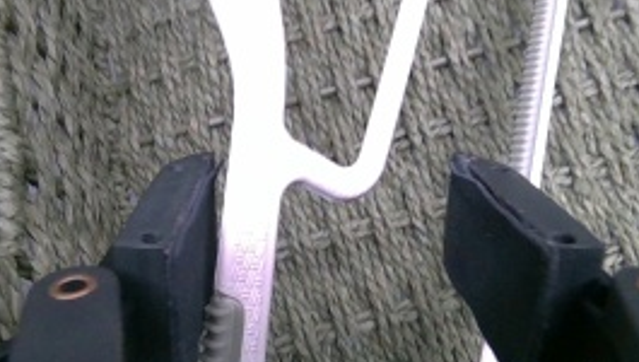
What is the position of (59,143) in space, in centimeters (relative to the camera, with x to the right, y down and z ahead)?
(-7.0, -1.0, 13.6)

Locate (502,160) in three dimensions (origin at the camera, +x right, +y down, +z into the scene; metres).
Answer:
(0.059, -0.007, 0.176)

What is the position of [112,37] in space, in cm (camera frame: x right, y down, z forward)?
(-7.6, -5.3, 18.4)

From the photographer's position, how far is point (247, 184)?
0.092m

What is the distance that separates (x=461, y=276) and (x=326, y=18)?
11.6 centimetres

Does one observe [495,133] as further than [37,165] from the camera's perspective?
Yes

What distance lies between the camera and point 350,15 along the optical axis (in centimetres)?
18.4

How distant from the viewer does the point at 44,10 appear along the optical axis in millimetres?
143

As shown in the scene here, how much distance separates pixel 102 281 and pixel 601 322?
6.4 cm

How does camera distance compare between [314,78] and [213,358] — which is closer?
[213,358]

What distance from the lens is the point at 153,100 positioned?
0.591 feet

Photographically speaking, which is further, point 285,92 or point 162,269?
point 285,92

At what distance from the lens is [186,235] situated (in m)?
0.076

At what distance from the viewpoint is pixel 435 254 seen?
0.561 ft

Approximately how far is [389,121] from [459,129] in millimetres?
24

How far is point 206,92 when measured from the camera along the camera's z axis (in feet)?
0.591

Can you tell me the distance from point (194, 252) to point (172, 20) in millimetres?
130

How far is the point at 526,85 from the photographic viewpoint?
0.585 ft

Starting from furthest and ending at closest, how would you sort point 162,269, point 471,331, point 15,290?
point 471,331 → point 15,290 → point 162,269

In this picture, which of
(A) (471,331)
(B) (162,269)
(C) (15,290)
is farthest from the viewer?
(A) (471,331)

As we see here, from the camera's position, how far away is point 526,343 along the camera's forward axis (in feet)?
0.255

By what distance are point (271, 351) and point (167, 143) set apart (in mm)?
77

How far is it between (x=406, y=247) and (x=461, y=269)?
0.073 metres
